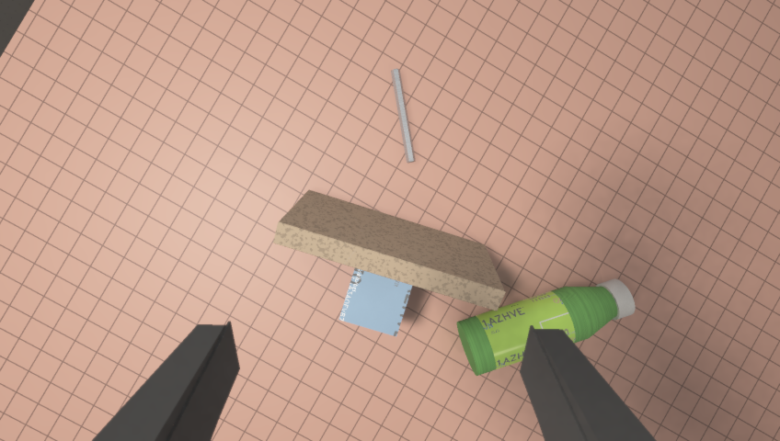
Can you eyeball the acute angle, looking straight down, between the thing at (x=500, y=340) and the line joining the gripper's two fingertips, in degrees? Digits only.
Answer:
18
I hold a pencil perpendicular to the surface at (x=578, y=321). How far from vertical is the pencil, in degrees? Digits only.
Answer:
3
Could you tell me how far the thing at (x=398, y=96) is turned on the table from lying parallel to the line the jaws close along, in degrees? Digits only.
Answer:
79
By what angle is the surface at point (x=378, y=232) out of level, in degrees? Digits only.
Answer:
70
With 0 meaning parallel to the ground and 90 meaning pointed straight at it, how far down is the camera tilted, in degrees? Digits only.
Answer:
87
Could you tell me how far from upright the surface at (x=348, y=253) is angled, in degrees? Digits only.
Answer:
70
